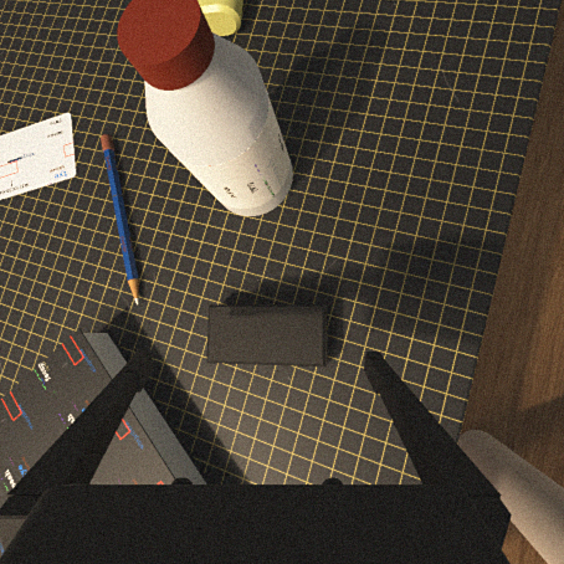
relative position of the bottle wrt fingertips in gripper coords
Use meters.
0.019 m left, 0.106 m up and 0.005 m forward to reach the bottle.

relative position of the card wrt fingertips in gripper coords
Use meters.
0.179 m left, 0.086 m up and 0.153 m forward to reach the card.

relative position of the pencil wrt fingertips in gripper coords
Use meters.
0.094 m left, 0.051 m up and 0.106 m forward to reach the pencil.

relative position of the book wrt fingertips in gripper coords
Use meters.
0.151 m left, 0.078 m down and 0.033 m forward to reach the book.

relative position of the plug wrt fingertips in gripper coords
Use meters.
0.024 m left, 0.183 m up and 0.133 m forward to reach the plug.

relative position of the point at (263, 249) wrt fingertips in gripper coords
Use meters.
0.003 m right, 0.032 m up and 0.079 m forward to reach the point at (263, 249).

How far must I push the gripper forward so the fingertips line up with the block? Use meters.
0.038 m along the approach axis.

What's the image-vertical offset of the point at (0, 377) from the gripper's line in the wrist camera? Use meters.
Go 0.060 m down.

